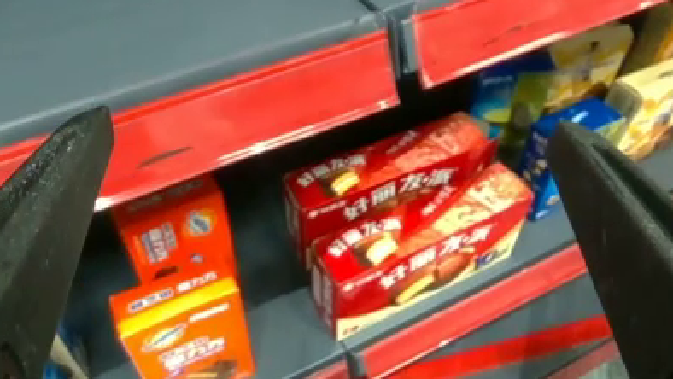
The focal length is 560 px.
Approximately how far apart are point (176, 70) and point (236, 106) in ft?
0.108

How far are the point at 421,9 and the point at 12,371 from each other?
0.271 metres

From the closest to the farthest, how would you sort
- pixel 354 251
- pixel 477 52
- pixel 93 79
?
pixel 93 79 < pixel 477 52 < pixel 354 251

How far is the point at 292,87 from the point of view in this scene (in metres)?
0.279

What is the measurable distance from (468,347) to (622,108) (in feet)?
1.634

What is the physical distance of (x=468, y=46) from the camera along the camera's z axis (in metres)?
0.318

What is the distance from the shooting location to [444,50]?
12.28 inches

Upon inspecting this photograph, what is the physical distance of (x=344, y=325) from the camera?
0.594m

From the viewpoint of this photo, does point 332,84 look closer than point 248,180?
Yes

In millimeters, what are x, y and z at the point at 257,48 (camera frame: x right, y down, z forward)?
(-40, -69, 272)

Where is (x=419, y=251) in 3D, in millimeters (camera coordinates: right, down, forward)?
(78, 61, 568)

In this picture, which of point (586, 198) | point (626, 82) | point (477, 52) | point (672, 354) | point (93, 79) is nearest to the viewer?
point (672, 354)

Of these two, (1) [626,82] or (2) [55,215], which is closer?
(2) [55,215]

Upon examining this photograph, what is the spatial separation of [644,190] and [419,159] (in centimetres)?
54.0

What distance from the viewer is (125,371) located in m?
0.578

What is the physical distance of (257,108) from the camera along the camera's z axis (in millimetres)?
274

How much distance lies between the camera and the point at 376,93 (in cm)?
30.0

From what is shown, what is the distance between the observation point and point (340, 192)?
60.9 cm

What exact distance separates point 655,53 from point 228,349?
2.222 feet

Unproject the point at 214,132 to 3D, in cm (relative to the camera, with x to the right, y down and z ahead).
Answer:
(-6.0, -2.8, 26.8)

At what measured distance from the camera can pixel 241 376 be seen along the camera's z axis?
0.574 metres

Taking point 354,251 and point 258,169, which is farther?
point 258,169

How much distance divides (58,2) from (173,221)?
10.08 inches
